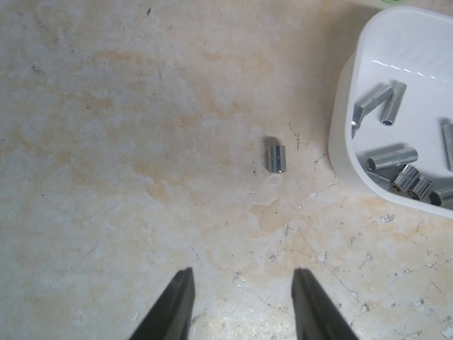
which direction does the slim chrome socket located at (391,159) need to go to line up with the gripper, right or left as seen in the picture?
left
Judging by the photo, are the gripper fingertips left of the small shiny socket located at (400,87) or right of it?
left
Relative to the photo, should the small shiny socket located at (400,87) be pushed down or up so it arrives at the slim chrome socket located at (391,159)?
down
